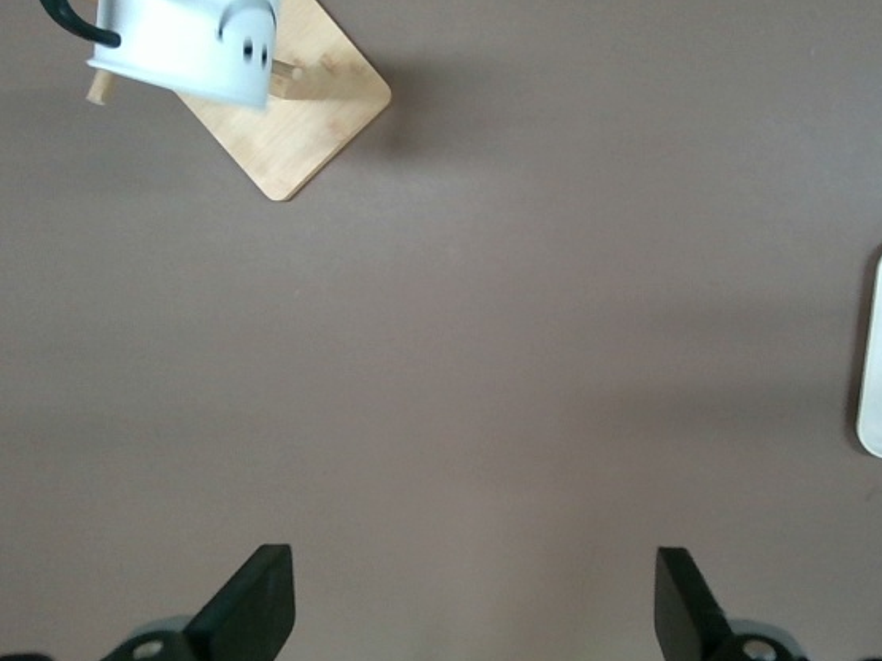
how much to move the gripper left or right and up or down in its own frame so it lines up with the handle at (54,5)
left by 20.7 centimeters and up by 21.1 centimeters
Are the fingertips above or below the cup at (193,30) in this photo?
below
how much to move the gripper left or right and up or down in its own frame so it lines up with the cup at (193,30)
left by 15.3 centimeters and up by 20.9 centimeters
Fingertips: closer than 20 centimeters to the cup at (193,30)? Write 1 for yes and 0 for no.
0
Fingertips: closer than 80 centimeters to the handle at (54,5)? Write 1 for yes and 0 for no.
1
